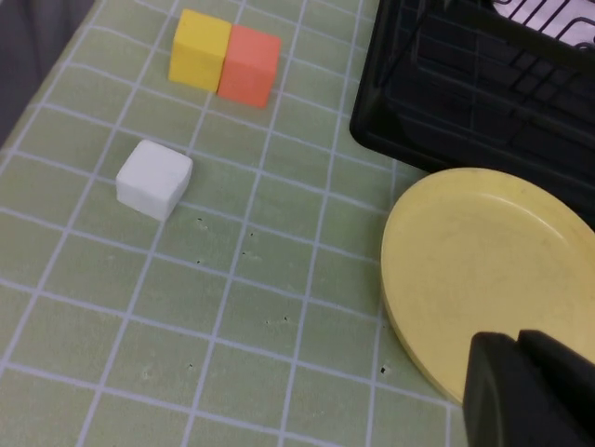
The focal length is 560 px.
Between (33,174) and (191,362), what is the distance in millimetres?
153

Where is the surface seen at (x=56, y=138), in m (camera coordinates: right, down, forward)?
(-0.153, -0.060, 0.363)

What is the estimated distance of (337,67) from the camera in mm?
471

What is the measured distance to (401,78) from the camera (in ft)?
1.429

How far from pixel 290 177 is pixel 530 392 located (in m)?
0.318

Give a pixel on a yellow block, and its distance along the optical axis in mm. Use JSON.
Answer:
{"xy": [199, 48], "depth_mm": 387}

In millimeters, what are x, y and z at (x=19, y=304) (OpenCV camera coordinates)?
(-148, 39, 304)

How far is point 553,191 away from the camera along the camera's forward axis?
0.430 metres

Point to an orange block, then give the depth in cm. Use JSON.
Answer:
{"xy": [249, 64], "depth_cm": 39.3}

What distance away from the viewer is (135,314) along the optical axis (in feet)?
1.040

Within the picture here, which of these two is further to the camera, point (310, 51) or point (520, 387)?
point (310, 51)

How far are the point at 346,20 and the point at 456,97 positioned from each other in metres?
0.128

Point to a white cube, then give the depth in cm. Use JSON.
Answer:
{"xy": [154, 179], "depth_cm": 33.5}

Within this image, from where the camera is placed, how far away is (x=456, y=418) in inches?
13.14

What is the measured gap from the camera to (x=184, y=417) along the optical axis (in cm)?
29.5

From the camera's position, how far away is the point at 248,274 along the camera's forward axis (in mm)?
348

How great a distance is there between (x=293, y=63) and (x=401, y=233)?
17.4 cm

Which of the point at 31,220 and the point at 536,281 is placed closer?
the point at 31,220

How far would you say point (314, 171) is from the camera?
0.404 meters
